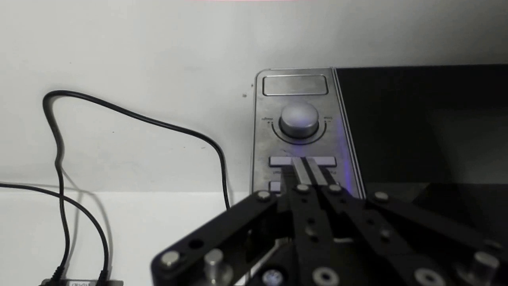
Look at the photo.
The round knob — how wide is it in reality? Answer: roughly 0.031 meters
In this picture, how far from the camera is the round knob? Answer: roughly 0.218 meters
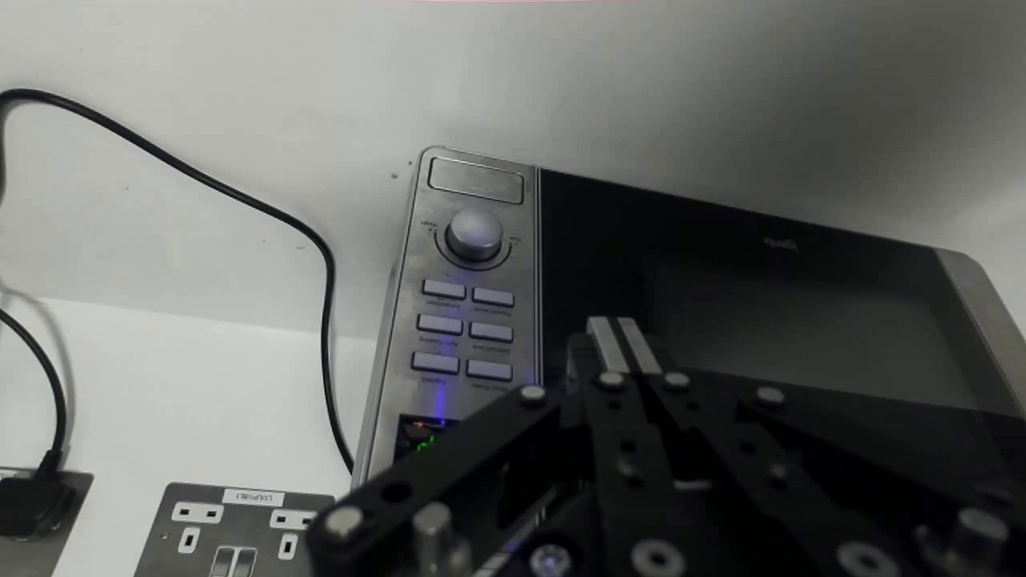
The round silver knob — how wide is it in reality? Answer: roughly 0.031 meters
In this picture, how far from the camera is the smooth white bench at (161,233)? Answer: roughly 0.456 meters
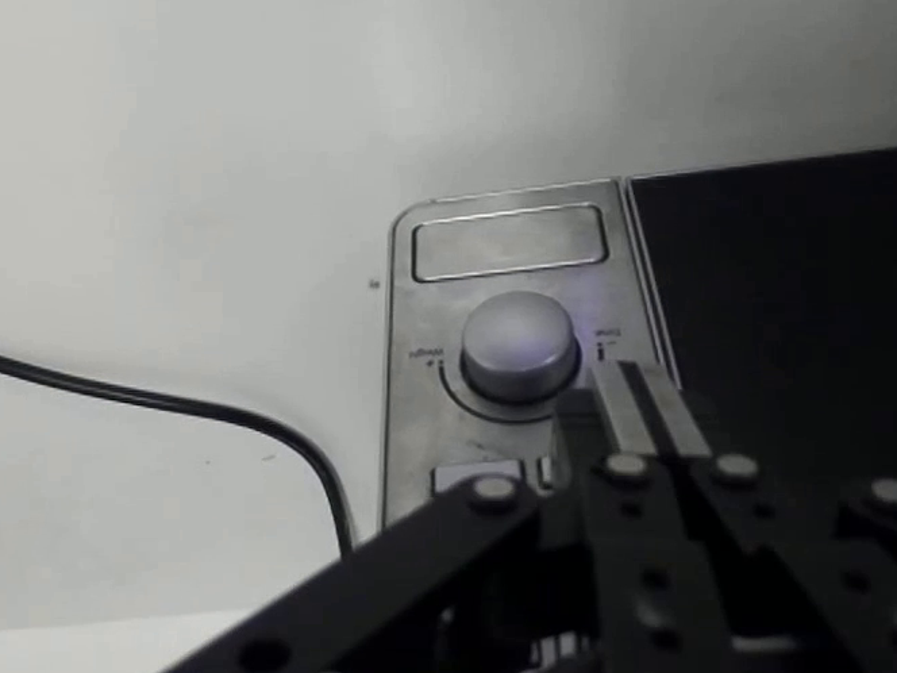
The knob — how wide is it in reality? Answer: roughly 0.032 meters
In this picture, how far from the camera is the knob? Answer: roughly 0.245 meters
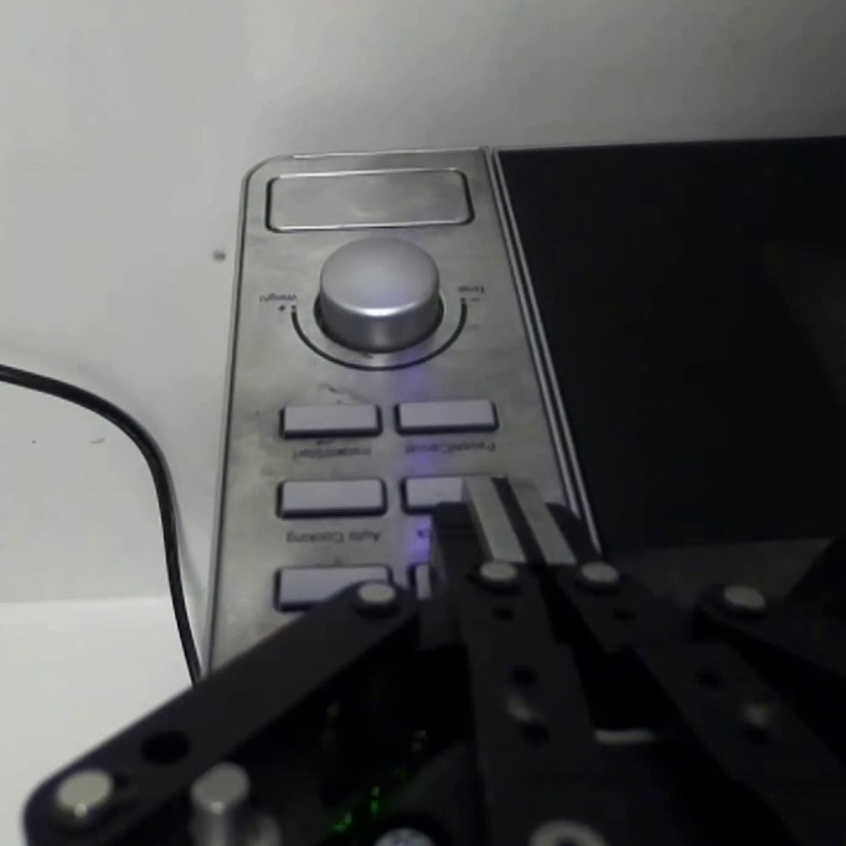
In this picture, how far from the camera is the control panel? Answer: roughly 0.203 meters
